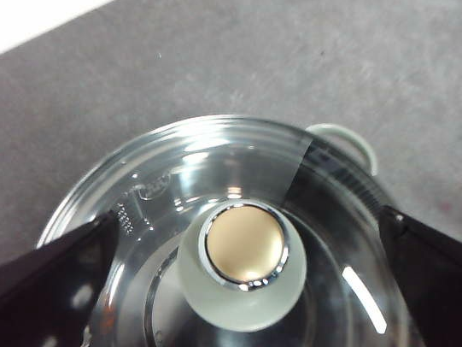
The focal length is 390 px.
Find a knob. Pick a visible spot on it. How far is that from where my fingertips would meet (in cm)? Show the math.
Where the fingertips would meet: at (249, 220), depth ≈ 13.3 cm
Knob: at (243, 265), depth ≈ 19.2 cm
Ahead = object depth − fingertip depth = 19.2 − 13.3 = 5.9 cm
Right of the fingertips ≈ -0.3 cm
Down from the fingertips ≈ 3.4 cm
Total distance = √(ahead² + right² + down²) = √(5.9² + (-0.3)² + 3.4²) = 6.8 cm
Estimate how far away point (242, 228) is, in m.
0.20
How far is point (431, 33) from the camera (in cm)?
59.4
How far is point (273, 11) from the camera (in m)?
0.60
